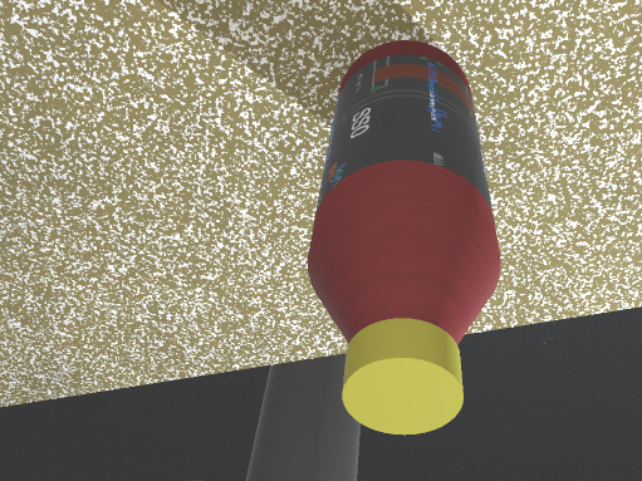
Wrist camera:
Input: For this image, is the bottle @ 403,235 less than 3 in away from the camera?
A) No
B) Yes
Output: A)
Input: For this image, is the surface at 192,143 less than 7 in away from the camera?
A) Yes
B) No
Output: B)
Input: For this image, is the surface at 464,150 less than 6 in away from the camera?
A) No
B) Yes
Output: A)
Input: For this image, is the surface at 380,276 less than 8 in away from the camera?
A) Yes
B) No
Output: A)
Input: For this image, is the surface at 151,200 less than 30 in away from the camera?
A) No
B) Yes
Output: B)
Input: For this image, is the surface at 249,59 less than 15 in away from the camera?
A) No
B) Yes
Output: B)
